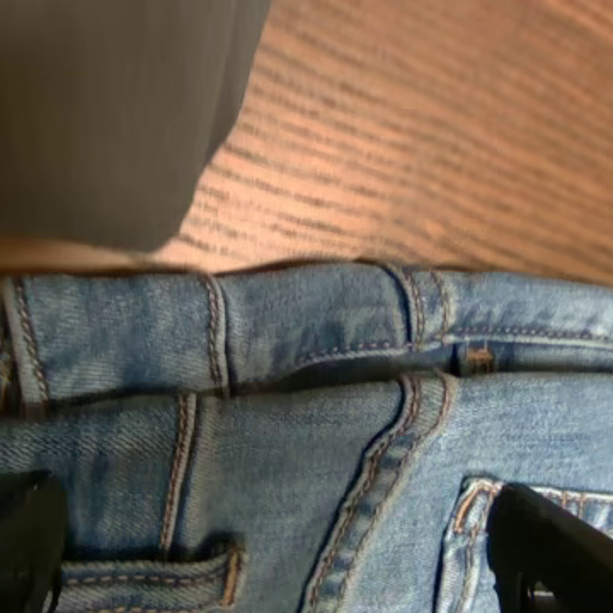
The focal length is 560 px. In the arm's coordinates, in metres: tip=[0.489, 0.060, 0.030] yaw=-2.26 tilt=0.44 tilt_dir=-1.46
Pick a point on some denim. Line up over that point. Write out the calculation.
Denim: pixel (285, 419)
Spot straight below the gripper: (242, 449)
Gap right in the image ≈ 0.010 m
Gap up in the image ≈ 0.005 m
Image right, in the arm's axes = (cos(yaw), sin(yaw)) = (cos(-2.26), sin(-2.26)) = (-0.636, -0.772)
Image up, in the arm's axes = (-sin(yaw), cos(yaw)) = (0.772, -0.636)
Move = gap right * image right + gap up * image up = 0.010 * (-0.636, -0.772) + 0.005 * (0.772, -0.636) = (-0.003, -0.011) m
New position = tip + move = (0.489, 0.060) + (-0.003, -0.011) = (0.486, 0.049) m
Length of the move = sqrt((-0.003)^2 + (-0.011)^2) = 0.011 m
Lined up before the move (within 0.02 m)? 0.011 < 0.02, so yes
